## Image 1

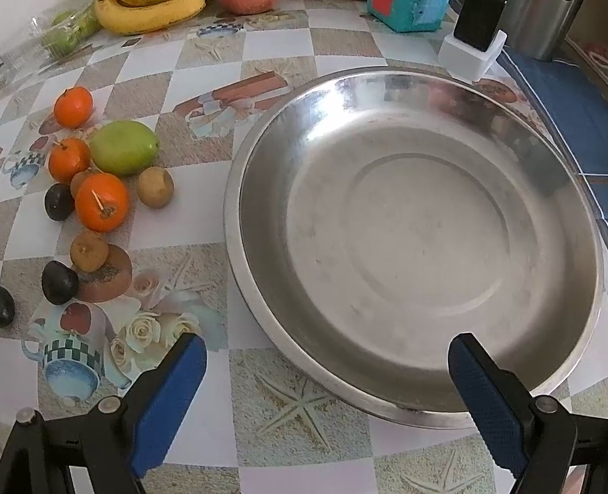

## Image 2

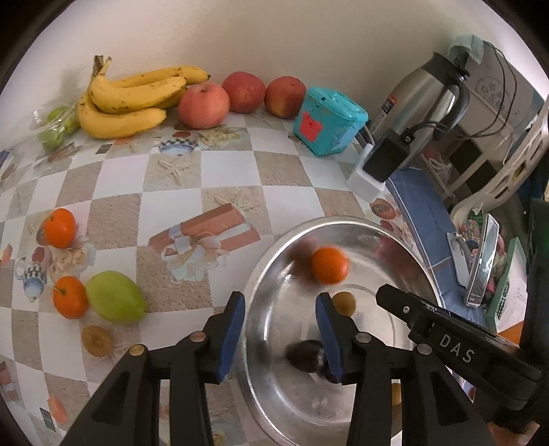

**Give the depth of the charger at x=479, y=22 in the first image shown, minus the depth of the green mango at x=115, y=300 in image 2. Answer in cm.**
10.8 cm

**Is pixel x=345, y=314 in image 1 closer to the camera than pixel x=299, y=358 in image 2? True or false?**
false

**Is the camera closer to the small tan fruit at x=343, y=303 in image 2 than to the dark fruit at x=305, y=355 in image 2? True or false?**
false

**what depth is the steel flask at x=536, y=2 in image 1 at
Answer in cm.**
around 25.6 cm

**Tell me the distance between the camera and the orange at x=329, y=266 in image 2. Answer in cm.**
around 18.2 cm

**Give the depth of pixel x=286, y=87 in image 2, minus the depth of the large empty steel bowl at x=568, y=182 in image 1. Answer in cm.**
10.5 cm

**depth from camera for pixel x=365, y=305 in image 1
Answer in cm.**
around 17.1 cm

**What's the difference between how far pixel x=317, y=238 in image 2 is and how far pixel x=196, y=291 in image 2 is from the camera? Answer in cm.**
around 3.0 cm

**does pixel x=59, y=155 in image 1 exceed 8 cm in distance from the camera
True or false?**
true

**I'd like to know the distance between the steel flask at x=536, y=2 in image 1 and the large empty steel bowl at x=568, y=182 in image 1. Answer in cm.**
around 31.1 cm

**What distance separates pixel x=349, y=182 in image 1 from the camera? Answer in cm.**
around 20.6 cm

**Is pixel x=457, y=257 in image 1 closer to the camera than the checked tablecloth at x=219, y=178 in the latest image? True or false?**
true

